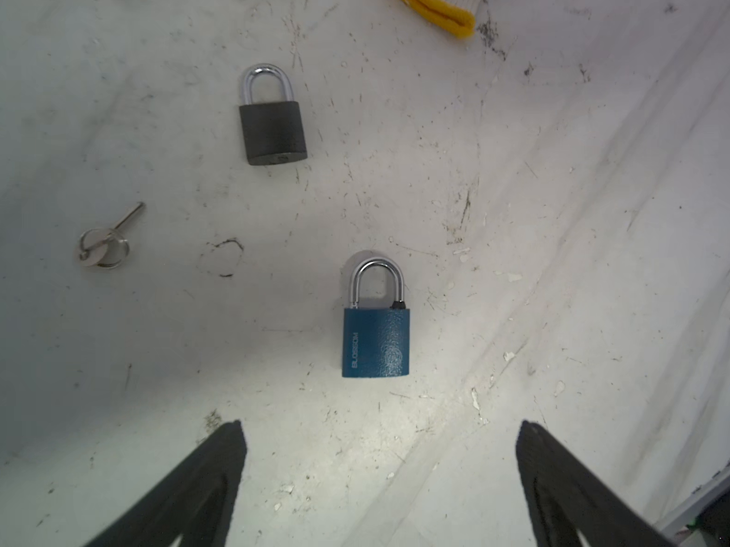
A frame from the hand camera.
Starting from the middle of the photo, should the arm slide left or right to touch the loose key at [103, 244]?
left
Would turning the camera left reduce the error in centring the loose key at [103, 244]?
yes
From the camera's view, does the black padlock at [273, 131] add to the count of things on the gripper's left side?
yes
